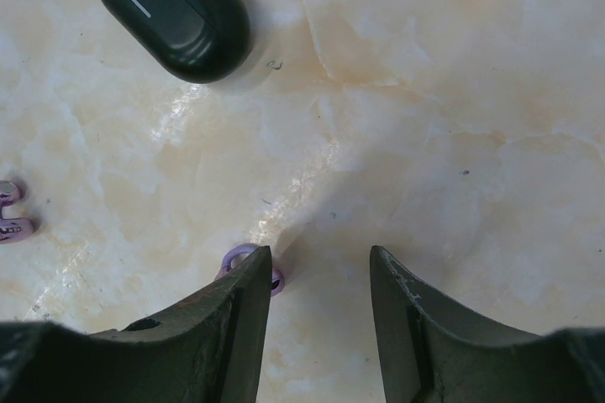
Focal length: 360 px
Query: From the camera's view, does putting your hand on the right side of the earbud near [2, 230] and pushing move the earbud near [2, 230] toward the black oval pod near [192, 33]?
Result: No
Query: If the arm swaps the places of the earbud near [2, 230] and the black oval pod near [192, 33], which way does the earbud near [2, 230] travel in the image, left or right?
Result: Right
